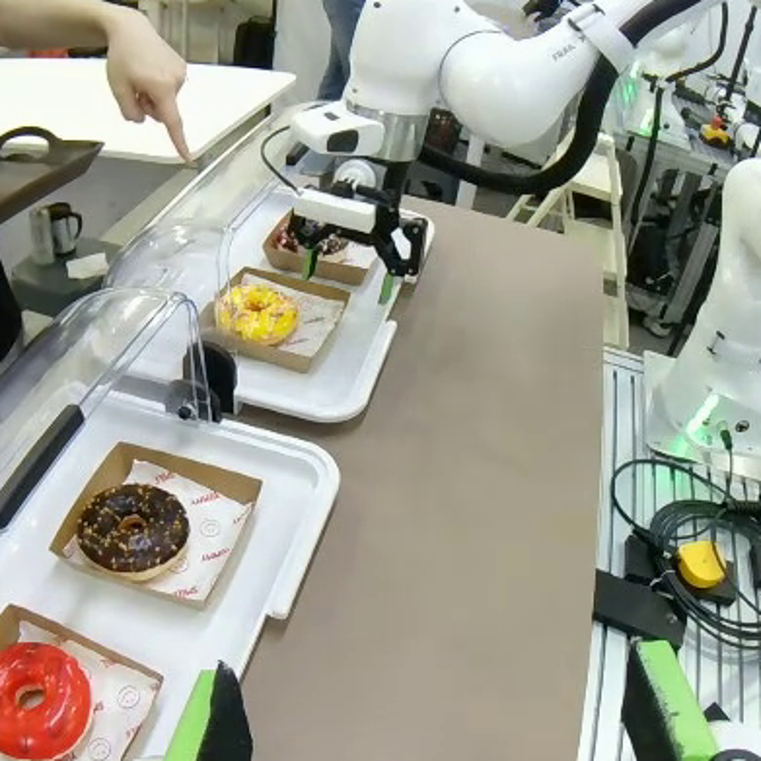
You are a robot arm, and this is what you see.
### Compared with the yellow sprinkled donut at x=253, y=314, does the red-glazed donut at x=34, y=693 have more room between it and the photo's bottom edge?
No.

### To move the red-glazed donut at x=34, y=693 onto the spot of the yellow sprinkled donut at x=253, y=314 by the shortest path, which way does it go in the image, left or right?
Right.

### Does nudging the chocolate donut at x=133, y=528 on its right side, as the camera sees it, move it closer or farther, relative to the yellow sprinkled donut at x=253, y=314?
Farther.

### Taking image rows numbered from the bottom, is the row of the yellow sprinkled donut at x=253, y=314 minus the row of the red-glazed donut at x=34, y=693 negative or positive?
Positive.

